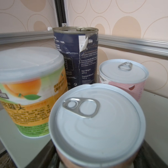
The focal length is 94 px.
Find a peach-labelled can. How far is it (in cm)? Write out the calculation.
Location: (97, 125)
Edges: (49, 125), (145, 125)
Apparent size = 145 − 49 = 96 px
Physical size ≈ 6.9 cm
Distance from the camera = focal length × physical size ÷ apparent size = 94 × 6.9 ÷ 96 = 6.8 cm
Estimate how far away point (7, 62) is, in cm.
8.6
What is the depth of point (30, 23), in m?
0.383
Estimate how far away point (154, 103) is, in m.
0.175
